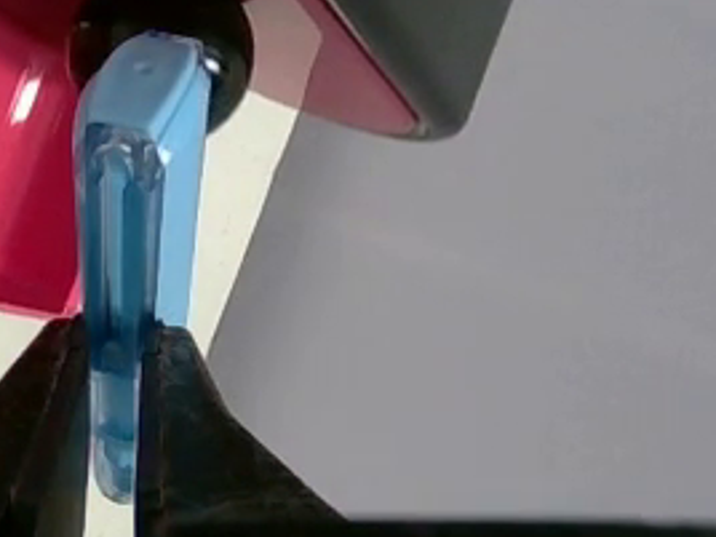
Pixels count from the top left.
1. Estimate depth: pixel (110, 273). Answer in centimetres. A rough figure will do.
13 cm.
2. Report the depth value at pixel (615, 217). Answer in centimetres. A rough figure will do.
63 cm.
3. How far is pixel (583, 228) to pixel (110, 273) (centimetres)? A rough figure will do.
53 cm.
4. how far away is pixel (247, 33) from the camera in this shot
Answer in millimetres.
165 mm.
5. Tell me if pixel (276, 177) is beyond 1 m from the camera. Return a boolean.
False
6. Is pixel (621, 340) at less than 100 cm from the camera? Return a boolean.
True
